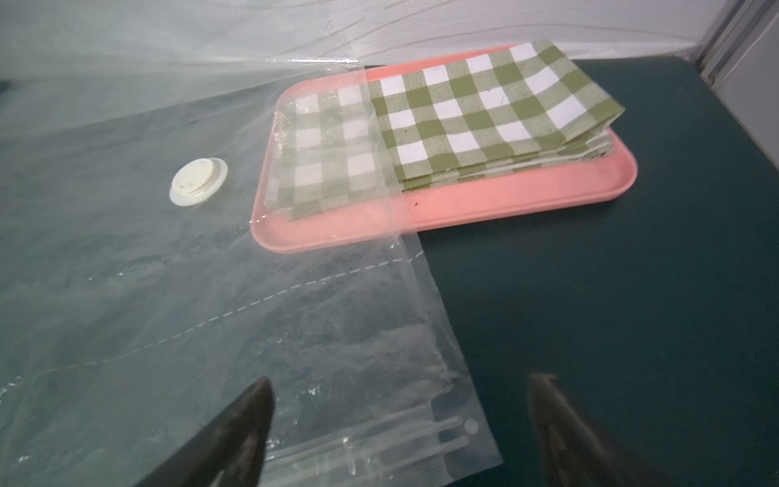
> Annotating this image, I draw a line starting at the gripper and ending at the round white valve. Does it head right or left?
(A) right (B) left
(B) left
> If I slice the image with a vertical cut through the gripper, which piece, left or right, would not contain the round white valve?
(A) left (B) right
(B) right
